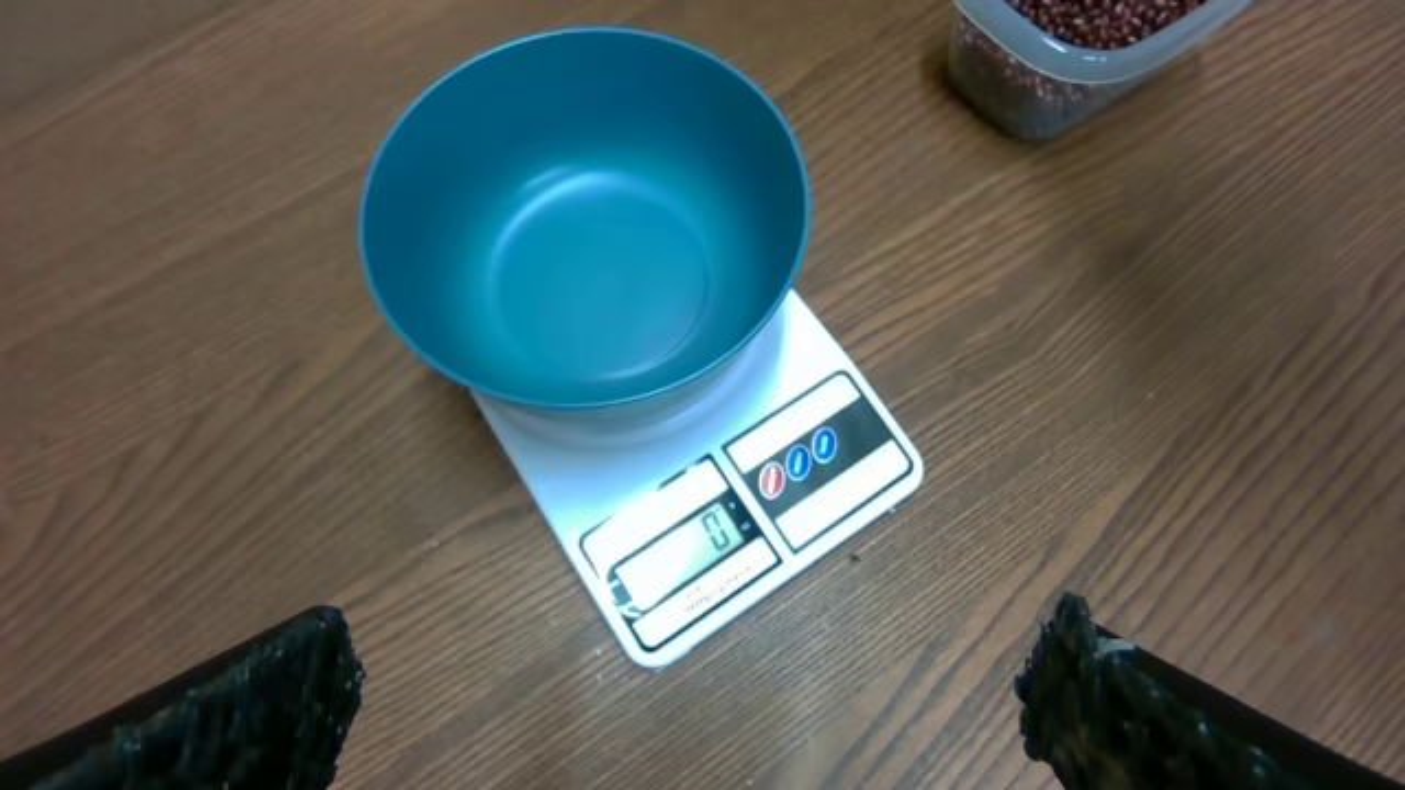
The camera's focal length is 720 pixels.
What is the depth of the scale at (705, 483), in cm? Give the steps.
Physical span: about 15.1 cm
Edges: (558, 539), (845, 358)
Span in pixels = sqrt((845 - 558)^2 + (539 - 358)^2) = 339 px
Distance from the camera = focal length * physical span / span in pixels = 720 * 15.1 / 339 = 32.1 cm
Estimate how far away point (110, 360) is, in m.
0.35
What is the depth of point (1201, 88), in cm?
41.6
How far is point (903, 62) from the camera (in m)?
0.42
